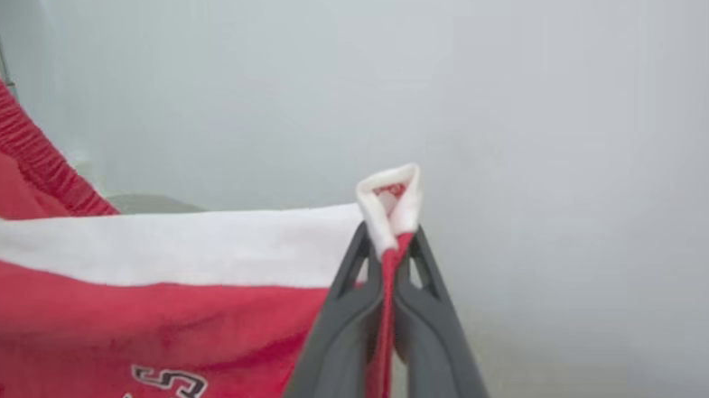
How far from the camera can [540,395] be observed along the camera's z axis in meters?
0.305

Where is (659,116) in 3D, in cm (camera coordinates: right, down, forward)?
(33.6, -9.2, 45.5)

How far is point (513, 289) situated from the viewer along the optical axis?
0.645 metres

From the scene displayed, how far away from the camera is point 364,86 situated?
675mm

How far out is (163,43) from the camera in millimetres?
819

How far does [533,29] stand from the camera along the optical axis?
504mm

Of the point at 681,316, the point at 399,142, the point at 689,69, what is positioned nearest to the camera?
the point at 689,69

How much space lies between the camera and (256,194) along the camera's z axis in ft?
3.026

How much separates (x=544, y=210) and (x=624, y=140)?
135 mm

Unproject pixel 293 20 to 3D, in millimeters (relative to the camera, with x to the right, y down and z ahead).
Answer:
(-97, -286, 712)

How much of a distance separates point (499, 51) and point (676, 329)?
42.3 centimetres

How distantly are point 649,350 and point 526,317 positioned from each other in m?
0.167

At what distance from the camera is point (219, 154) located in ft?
3.107

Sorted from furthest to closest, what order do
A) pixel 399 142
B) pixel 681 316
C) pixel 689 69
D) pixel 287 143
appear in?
pixel 287 143 → pixel 399 142 → pixel 681 316 → pixel 689 69

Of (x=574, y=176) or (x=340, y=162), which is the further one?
(x=340, y=162)

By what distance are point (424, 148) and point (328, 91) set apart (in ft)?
0.620

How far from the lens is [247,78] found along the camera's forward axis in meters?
0.818

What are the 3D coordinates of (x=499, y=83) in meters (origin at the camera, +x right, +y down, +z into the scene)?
(0.185, -0.149, 0.549)

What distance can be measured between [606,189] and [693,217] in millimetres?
98

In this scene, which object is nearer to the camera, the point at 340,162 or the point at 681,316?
the point at 681,316

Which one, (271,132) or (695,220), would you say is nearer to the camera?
(695,220)

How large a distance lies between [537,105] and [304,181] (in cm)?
44.3

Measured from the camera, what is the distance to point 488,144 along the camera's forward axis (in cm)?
58.7
